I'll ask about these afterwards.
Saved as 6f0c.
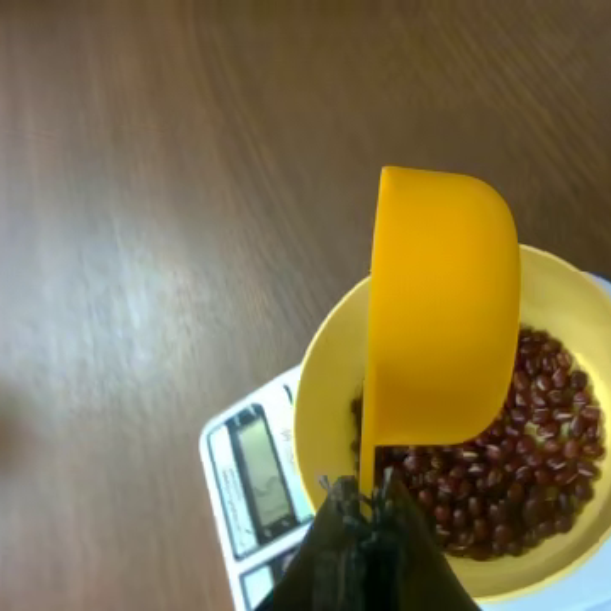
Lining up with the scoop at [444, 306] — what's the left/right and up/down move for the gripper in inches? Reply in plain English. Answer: The move is 0.5 inches to the right and 1.1 inches up.
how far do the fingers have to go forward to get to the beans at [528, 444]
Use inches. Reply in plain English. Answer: 3.6 inches from the fingertips.
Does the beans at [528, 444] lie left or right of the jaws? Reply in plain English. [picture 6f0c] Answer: Easy: right.
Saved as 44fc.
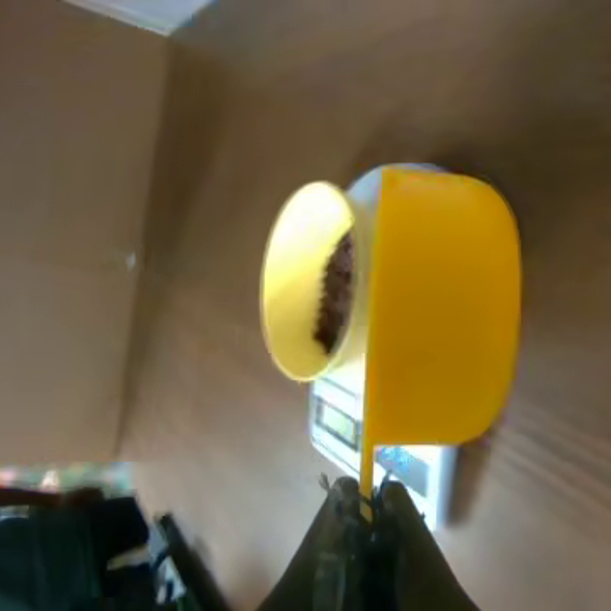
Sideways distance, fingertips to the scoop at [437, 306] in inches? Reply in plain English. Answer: 0.4 inches to the right, roughly.
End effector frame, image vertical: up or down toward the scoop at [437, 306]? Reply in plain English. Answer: In the picture, up.
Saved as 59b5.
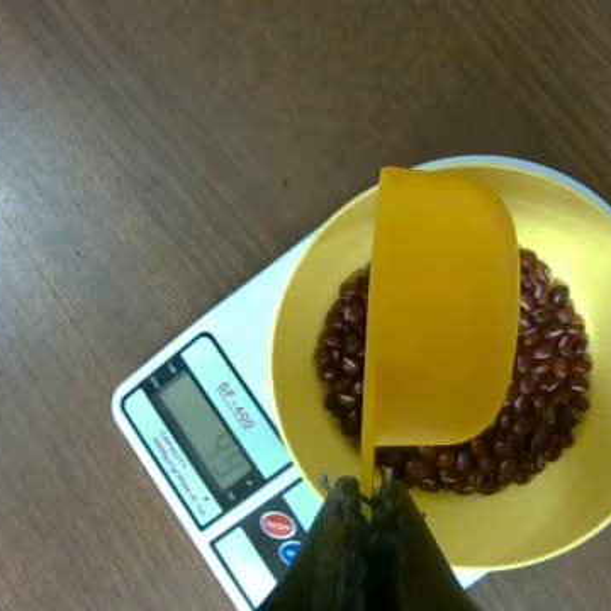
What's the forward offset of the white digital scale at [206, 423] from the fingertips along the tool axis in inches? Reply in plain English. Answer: Close to 4.7 inches.
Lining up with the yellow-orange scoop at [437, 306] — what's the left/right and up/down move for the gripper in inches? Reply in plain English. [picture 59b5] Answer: That's 0.4 inches to the right and 1.1 inches up.
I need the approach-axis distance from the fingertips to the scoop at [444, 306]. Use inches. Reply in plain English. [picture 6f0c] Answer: 0.8 inches or so.
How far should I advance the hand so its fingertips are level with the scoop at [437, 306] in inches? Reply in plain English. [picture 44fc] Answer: 0.8 inches along the approach axis.
